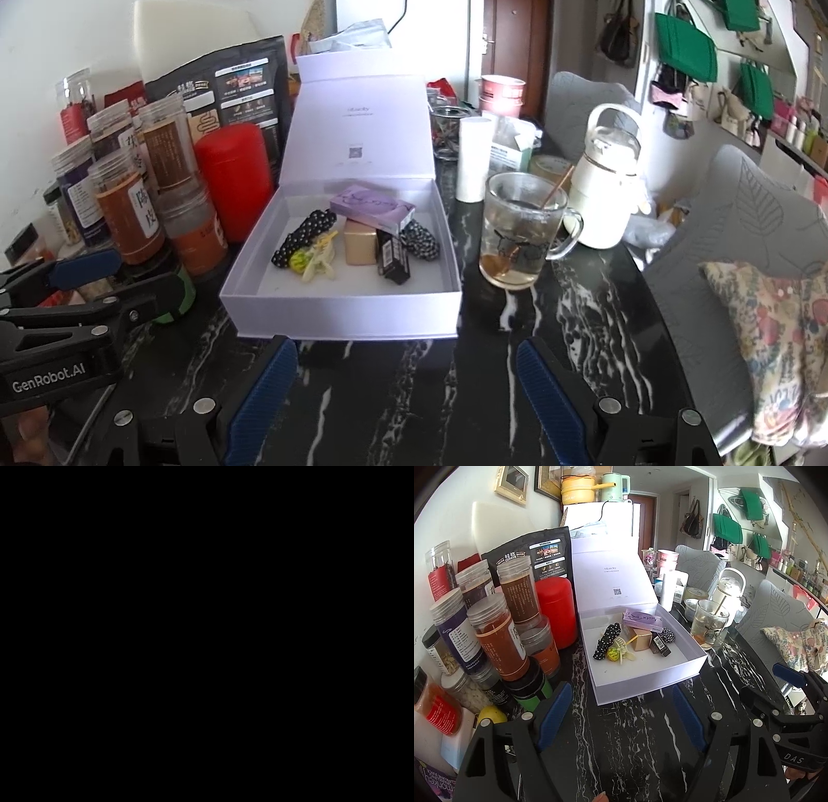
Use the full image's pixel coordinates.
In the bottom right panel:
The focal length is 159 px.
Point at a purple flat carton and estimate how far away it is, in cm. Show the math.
Position in the image: (643, 620)
Endpoints: (624, 616), (663, 625)
Size in pixels = sqrt((663 - 624)**2 + (625 - 616)**2) = 40 px
True size ~ 8.9 cm
Depth = focal length * true size / size in pixels = 159 * 8.9 / 40 = 35.4 cm
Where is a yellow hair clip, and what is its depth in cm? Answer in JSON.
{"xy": [618, 651], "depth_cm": 32.5}
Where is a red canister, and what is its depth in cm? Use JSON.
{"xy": [556, 610], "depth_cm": 29.4}
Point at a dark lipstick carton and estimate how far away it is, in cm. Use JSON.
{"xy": [660, 644], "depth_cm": 33.7}
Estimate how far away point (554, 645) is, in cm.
28.3
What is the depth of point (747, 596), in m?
1.493
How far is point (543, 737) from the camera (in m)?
0.062
